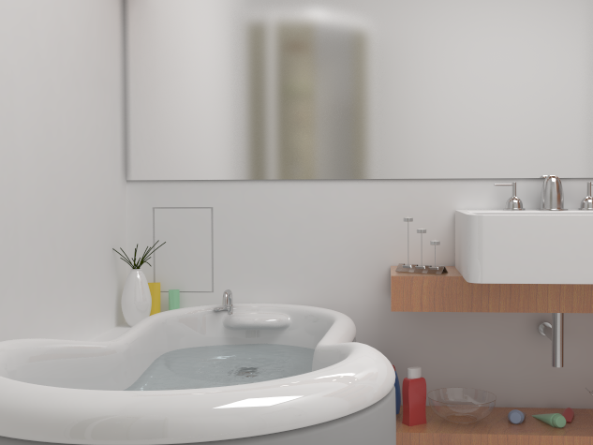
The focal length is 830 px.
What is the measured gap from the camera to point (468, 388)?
3.10 metres

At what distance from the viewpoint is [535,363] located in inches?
124

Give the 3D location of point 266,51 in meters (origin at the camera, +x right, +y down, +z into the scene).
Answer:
(-0.12, -0.66, 3.20)

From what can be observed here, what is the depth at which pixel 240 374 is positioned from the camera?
103 inches

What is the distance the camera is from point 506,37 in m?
3.10

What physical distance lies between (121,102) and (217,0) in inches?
21.4

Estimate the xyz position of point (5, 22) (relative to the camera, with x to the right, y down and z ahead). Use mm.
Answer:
(-782, -539, 2243)

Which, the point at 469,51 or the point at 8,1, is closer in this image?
the point at 8,1

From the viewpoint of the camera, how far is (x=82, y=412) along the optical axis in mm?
1433

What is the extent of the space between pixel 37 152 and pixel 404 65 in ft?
4.63

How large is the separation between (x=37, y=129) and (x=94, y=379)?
2.46ft

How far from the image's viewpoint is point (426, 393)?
10.5 ft

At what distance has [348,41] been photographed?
3161 mm

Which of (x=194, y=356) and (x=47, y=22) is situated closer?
(x=47, y=22)

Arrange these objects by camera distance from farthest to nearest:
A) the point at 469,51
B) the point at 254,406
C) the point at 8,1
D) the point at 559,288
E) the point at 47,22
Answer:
the point at 469,51
the point at 559,288
the point at 47,22
the point at 8,1
the point at 254,406

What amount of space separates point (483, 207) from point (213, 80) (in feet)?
3.78

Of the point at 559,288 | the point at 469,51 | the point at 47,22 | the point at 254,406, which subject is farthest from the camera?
the point at 469,51

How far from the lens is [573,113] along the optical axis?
308 cm

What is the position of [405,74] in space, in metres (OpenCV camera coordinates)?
(0.41, -0.56, 3.14)

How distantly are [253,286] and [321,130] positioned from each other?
26.0 inches

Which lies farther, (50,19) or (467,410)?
(467,410)

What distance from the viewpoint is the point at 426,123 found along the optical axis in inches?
124

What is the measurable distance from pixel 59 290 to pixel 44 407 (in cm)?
121
